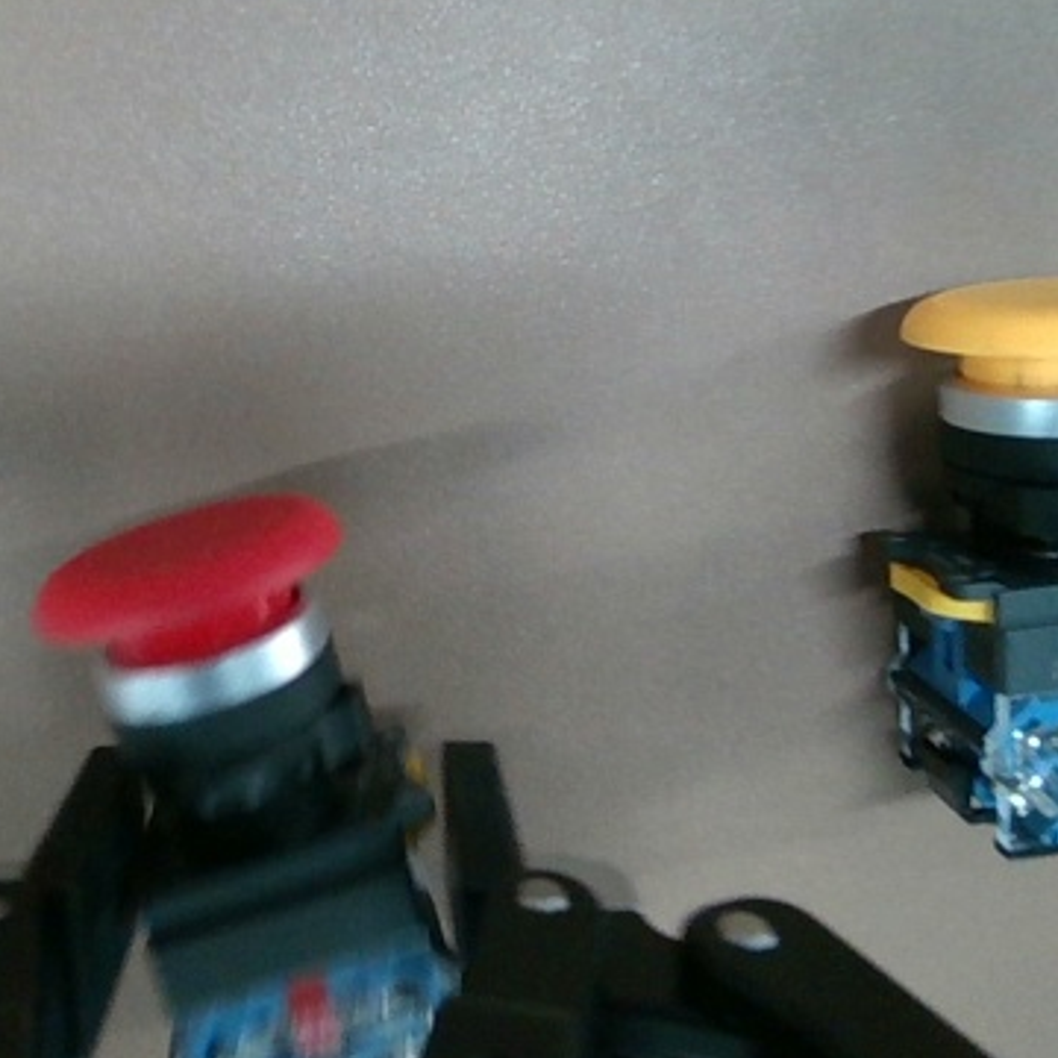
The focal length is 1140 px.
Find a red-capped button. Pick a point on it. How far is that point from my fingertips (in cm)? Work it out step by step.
Where the fingertips would meet: pixel (290, 803), depth ≈ 16.4 cm
Red-capped button: pixel (186, 589), depth ≈ 13.8 cm
Forward = object depth - fingertip depth = 13.8 - 16.4 = -2.6 cm
Right of the fingertips ≈ -1.1 cm
Down from the fingertips ≈ -3.6 cm
Total distance = √(forward² + right² + down²) = √((-2.6)² + (-1.1)² + (-3.6)²) = 4.6 cm
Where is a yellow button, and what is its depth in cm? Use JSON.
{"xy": [1027, 333], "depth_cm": 14.7}
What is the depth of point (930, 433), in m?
0.174
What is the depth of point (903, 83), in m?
0.167
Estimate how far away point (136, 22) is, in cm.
16.0
